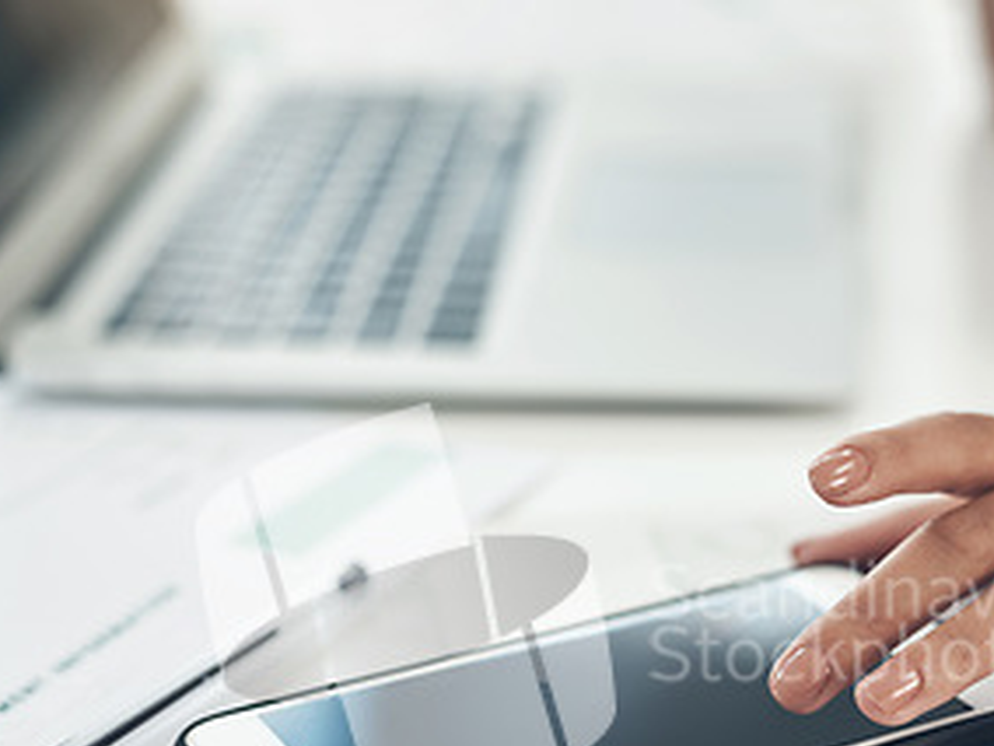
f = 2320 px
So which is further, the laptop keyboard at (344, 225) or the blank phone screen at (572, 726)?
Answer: laptop keyboard
